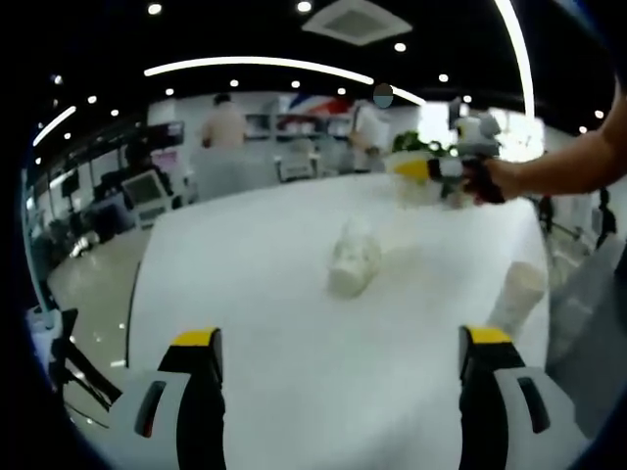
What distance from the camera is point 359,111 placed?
148.3 centimetres

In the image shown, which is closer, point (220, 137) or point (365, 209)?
point (365, 209)

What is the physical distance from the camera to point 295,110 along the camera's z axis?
472.8 centimetres

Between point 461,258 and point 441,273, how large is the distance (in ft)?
0.328

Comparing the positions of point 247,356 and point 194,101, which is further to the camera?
point 194,101

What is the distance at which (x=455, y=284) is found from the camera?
0.348m

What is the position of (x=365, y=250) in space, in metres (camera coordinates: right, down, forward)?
(0.051, 0.015, 0.347)

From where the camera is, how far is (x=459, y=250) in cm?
46.9

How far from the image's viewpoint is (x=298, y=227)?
1.883 ft

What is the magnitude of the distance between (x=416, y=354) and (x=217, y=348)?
0.233 metres

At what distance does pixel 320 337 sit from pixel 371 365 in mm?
77

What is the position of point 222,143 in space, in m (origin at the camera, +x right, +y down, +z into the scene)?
(-1.138, -0.987, 1.723)

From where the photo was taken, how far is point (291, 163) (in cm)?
283.2

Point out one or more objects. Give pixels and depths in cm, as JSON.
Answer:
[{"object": "broad white bench", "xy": [255, 323], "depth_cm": 26.8}]

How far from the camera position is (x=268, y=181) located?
1.067 meters

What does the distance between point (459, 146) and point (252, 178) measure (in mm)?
988

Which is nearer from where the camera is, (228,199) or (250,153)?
(228,199)

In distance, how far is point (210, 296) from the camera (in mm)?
308
